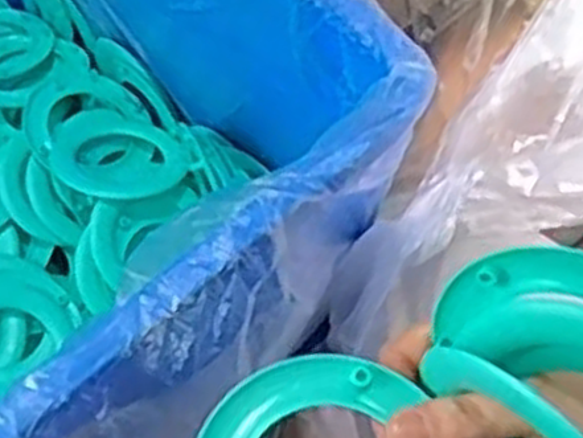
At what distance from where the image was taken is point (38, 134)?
791mm

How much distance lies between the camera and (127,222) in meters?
0.749

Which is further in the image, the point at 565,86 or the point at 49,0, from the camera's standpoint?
the point at 49,0

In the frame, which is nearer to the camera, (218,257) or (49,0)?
(218,257)

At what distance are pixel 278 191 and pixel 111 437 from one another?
5.53 inches

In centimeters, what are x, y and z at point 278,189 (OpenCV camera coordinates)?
(-0.7, -1.4, 48.7)

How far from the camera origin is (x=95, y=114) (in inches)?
32.56

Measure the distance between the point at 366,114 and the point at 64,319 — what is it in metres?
0.338

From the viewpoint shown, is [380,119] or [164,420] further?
[380,119]

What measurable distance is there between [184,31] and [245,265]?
0.282 meters

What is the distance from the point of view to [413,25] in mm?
636

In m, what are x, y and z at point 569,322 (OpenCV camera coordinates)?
(0.094, 0.035, 0.346)

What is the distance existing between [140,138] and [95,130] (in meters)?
0.040

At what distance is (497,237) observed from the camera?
653 mm

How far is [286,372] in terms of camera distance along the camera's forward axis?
1.270 feet

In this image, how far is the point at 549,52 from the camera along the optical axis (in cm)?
57.1

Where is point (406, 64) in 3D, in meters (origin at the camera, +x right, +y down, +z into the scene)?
(0.058, -0.079, 0.521)

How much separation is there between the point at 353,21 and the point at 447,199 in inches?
4.20

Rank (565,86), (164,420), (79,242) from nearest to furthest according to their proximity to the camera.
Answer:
(164,420) → (565,86) → (79,242)

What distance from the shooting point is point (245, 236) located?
47.9 cm

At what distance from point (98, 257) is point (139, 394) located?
0.982 feet

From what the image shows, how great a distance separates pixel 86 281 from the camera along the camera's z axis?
2.430 ft

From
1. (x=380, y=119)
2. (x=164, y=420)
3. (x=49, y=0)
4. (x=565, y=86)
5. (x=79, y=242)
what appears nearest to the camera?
(x=164, y=420)
